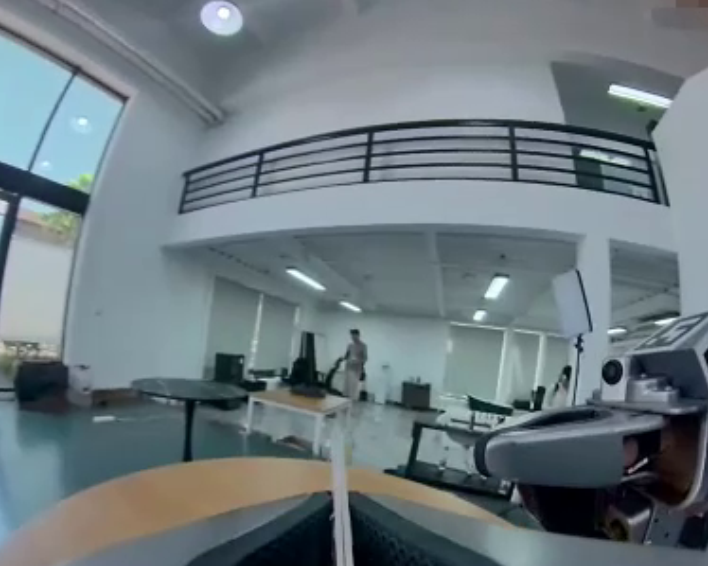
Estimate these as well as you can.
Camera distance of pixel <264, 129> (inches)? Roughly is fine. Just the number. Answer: 150
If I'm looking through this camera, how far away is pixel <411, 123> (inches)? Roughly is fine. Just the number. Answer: 119
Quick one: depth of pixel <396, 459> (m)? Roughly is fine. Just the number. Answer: 3.10
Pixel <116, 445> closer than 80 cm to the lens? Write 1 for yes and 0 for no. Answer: 0
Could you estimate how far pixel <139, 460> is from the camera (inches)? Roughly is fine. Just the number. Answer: 63
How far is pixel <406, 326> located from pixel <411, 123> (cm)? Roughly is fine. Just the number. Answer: 395
